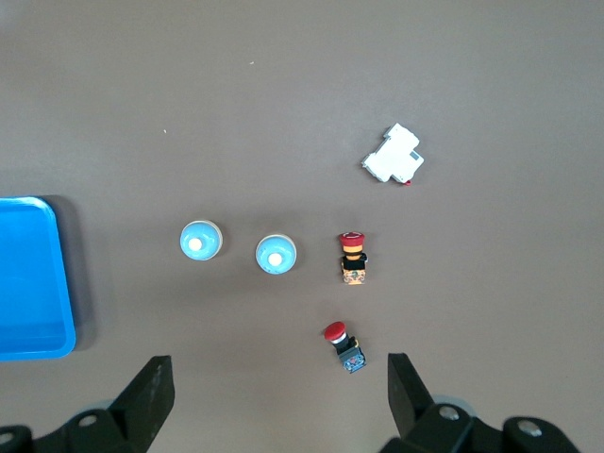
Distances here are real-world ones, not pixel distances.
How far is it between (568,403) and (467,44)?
616 millimetres

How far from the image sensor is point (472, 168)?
0.56 m

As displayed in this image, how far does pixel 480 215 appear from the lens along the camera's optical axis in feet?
1.87

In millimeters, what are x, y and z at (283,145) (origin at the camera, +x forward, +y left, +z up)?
(559, 32, 126)

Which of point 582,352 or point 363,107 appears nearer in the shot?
point 363,107

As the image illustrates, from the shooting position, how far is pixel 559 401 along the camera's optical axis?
62.1 centimetres

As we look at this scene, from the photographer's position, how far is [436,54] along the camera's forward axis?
533 mm

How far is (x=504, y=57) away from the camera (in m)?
0.53

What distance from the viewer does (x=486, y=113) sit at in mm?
546

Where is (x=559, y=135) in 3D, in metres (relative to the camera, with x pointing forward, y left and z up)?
(0.550, -0.387, 0.141)

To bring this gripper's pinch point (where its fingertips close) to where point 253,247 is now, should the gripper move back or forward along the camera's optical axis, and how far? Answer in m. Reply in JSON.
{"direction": "forward", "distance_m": 0.422}

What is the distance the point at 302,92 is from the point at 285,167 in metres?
0.12

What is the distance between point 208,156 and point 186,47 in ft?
0.53

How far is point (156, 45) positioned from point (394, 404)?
1.907 ft

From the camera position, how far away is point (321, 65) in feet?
1.77

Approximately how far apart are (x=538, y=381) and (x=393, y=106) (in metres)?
0.52

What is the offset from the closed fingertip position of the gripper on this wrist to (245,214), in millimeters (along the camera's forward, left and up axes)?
(414, 81, 81)

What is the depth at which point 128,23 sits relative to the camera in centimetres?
53.2

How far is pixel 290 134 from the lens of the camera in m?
0.56

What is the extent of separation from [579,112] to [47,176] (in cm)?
82.4

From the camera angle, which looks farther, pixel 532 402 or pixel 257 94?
pixel 532 402

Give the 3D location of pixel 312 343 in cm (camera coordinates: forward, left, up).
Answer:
(61.1, -1.4, -19.3)

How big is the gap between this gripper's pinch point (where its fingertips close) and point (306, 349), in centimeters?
47.2

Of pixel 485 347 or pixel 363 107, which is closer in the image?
pixel 363 107

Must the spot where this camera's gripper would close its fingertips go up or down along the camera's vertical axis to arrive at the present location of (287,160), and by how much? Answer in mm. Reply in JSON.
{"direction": "up", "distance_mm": 163}
